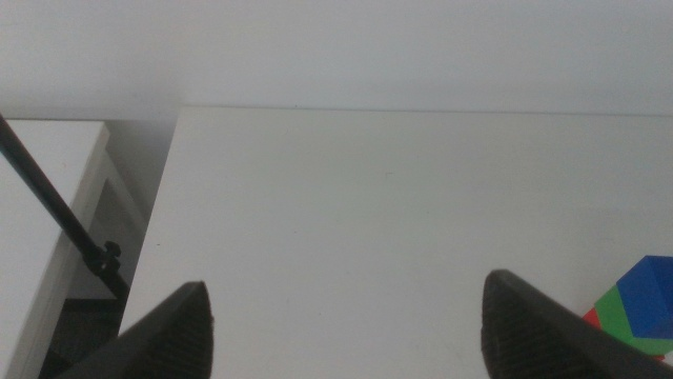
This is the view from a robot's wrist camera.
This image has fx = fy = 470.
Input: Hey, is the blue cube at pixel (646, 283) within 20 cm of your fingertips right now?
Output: no
